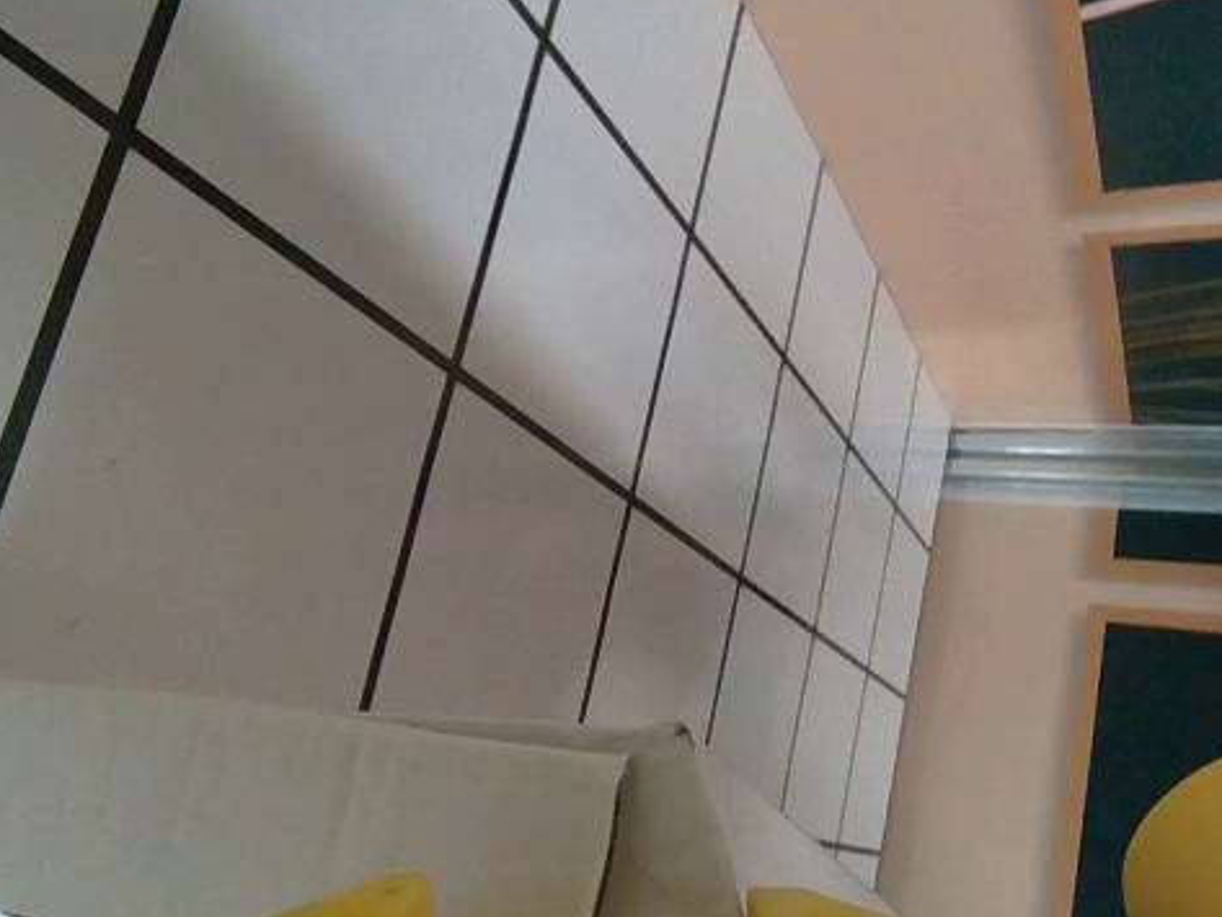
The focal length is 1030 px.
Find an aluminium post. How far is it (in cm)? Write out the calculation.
Position in the image: (1192, 466)
Edges: (1169, 512), (1172, 424)
Size in the image = √((1172 - 1169)² + (512 - 424)²) = 88 px
Real size ≈ 5.7 cm
Distance = focal length × real size / size in the image = 1030 × 5.7 / 88 = 66.7 cm
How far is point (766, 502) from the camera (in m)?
0.440
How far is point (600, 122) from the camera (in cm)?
30.8
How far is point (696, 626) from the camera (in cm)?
39.4
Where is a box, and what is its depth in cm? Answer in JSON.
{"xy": [264, 822], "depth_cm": 11.3}
